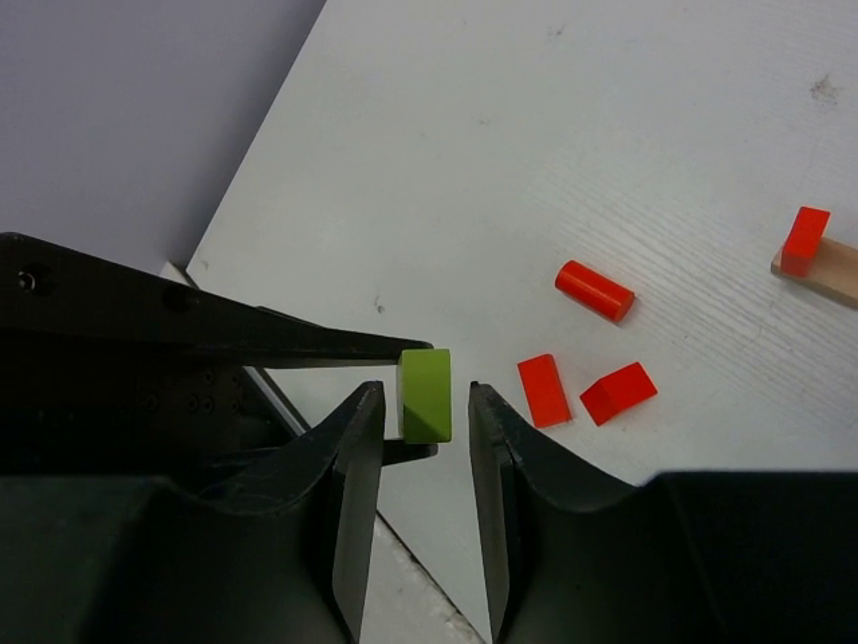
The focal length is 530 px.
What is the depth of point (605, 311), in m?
0.361
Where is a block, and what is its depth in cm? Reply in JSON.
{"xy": [542, 391], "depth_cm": 38.6}
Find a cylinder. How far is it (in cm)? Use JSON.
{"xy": [594, 290], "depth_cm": 36.5}
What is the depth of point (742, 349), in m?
0.329
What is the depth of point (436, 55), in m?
0.487
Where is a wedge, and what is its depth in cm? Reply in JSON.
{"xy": [617, 392], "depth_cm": 34.7}
